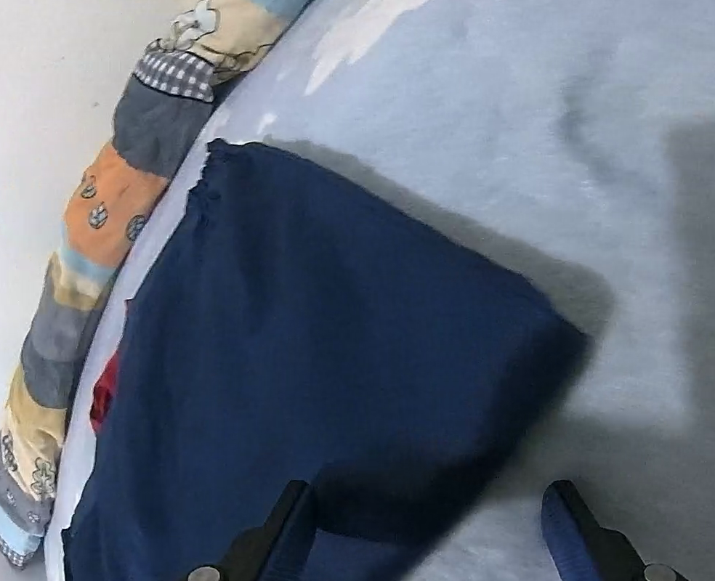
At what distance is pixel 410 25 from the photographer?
25.1 cm

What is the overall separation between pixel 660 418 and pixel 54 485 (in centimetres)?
104.3

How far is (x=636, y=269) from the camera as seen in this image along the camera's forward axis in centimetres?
10.2

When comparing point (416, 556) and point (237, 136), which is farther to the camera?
point (237, 136)

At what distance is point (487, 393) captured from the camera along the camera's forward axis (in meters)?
0.109

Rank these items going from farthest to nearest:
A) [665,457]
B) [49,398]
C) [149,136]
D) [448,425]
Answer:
[49,398]
[149,136]
[448,425]
[665,457]

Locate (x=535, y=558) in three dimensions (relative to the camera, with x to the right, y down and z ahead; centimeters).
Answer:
(4.4, 6.8, 9.2)

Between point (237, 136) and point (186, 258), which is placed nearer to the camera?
point (186, 258)

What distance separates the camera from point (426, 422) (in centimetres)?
11.5

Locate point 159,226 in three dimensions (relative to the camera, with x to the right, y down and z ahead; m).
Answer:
(-0.260, -0.092, 0.542)

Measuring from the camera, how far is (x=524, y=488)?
0.103 m

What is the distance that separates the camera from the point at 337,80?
288 mm

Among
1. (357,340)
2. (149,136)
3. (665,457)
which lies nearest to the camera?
(665,457)

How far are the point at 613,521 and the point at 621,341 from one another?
0.150 ft

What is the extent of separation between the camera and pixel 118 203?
22.56 inches

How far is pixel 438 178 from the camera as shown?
169 millimetres

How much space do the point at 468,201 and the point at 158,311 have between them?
21.9 centimetres

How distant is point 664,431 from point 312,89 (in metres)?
0.314

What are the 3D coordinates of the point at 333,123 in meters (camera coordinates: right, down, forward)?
(-0.017, -0.102, 0.260)

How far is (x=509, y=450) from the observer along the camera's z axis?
108mm

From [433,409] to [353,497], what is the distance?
3.8 centimetres

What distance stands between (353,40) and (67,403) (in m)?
0.775

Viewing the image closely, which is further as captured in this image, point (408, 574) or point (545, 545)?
point (408, 574)
